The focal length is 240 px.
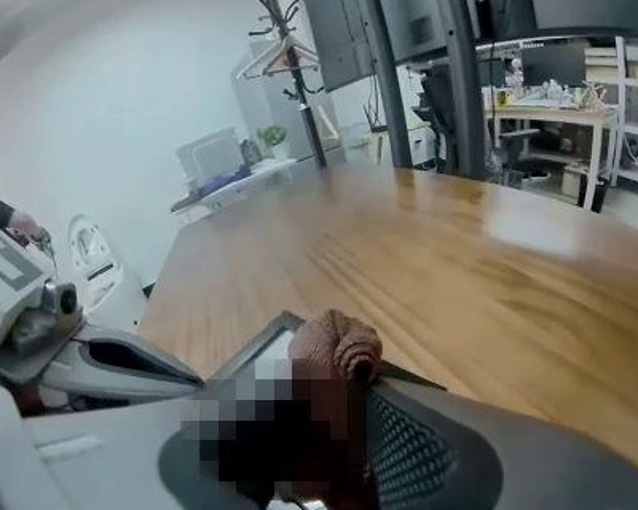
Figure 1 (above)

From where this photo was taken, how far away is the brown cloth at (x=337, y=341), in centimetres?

10.0 cm or so.

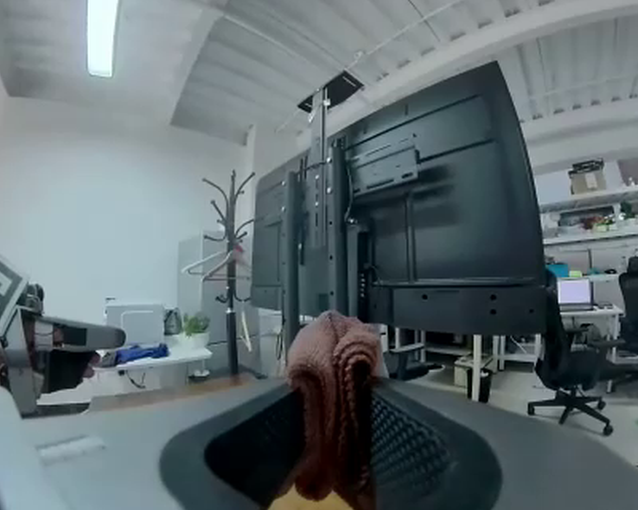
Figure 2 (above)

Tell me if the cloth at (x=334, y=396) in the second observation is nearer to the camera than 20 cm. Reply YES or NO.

YES

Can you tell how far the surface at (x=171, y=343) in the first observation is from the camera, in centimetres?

I'd say 24.7 cm.

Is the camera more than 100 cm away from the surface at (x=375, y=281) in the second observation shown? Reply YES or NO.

NO

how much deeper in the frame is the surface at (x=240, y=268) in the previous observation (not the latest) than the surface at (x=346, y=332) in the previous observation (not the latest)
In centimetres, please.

Around 24.9 cm, I think.

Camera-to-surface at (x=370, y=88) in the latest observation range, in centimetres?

The depth is 196.7 cm.

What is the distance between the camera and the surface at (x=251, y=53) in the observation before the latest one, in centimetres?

Around 124.6 cm.

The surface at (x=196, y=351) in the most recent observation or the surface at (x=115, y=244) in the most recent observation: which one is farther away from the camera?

The surface at (x=115, y=244) in the most recent observation, it's more distant.

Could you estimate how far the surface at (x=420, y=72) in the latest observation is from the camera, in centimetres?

156.7 cm, roughly.

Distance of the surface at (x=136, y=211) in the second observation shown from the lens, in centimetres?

It's 194.5 cm away.

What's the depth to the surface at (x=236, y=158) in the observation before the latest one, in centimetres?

Approximately 118.3 cm.

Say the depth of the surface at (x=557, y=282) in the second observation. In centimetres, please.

107.9 cm from the camera.

